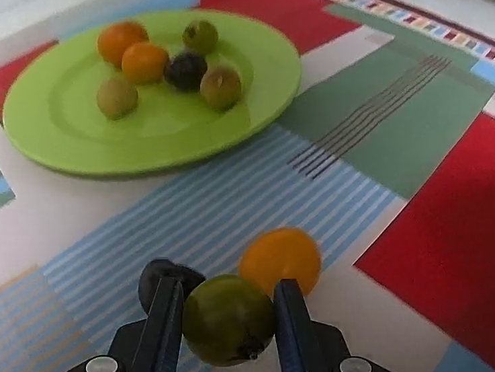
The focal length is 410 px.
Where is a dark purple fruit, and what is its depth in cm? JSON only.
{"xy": [185, 70], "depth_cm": 27.0}
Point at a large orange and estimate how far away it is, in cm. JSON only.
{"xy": [115, 40], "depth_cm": 29.5}
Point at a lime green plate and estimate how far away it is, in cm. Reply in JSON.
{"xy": [55, 122], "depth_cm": 26.2}
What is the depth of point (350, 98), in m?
0.281
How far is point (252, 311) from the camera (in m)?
0.105
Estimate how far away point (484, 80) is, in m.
0.301
